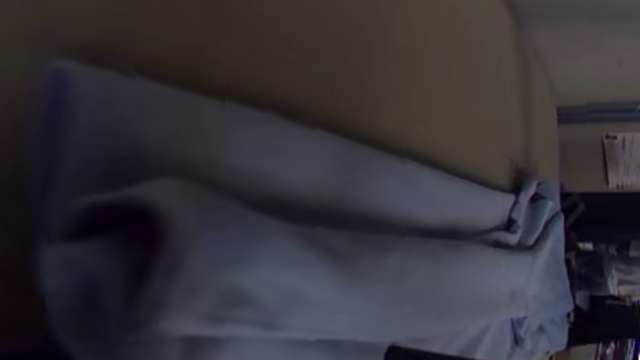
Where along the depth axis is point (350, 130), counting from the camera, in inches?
Approximately 8.4 inches
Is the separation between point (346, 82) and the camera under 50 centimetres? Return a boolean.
True
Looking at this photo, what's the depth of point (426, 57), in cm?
Approximately 30.4 centimetres
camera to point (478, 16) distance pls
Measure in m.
Approximately 0.438 metres
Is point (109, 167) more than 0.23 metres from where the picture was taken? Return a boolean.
False
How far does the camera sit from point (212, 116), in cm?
Approximately 13.9 centimetres
